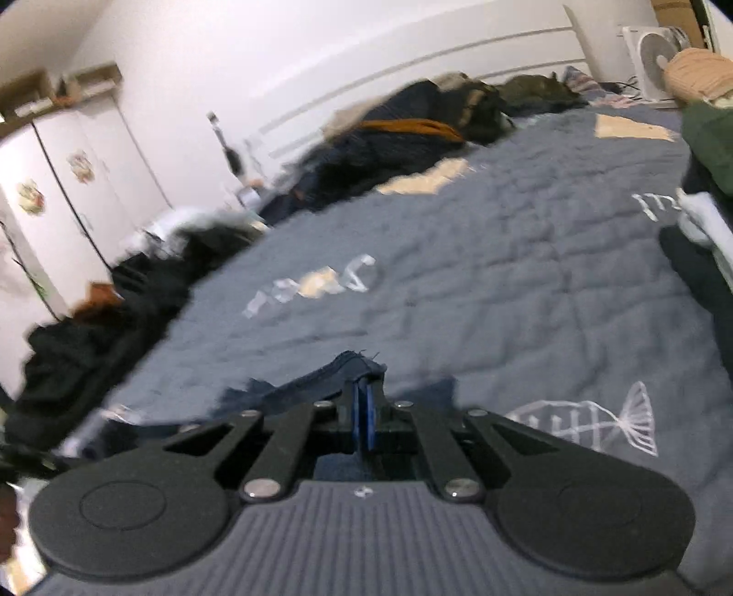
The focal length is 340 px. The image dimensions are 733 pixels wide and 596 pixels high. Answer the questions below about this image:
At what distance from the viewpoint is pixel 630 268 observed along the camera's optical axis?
236 mm

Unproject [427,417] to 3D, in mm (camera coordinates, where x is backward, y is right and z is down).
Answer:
(-91, 18, 31)

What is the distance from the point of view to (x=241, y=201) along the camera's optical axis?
191.1 centimetres

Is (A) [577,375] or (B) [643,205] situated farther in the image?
(B) [643,205]

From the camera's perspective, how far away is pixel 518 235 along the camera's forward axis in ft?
1.18

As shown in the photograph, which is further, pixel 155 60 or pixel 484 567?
pixel 155 60

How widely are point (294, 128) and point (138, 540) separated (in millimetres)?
1940

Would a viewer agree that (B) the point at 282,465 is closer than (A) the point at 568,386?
Yes

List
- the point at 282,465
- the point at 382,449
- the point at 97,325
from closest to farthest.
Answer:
the point at 282,465 < the point at 382,449 < the point at 97,325

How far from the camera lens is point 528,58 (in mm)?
1084

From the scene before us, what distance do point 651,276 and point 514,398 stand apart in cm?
17.3

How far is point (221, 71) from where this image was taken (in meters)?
1.56

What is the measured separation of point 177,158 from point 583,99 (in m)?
2.50

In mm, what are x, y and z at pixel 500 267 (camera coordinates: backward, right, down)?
(-328, 142, -39)

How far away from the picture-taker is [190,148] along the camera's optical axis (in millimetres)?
1985

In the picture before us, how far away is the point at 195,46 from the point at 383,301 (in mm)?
2229

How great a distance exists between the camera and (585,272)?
0.26m

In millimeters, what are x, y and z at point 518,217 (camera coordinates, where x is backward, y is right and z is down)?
(-391, 199, -113)

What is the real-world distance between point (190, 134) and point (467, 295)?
2.36 metres

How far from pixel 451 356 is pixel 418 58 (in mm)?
1556

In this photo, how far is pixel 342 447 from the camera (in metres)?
0.09

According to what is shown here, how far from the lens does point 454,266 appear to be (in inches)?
14.78

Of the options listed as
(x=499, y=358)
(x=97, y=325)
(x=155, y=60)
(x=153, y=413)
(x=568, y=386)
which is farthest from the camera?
(x=155, y=60)
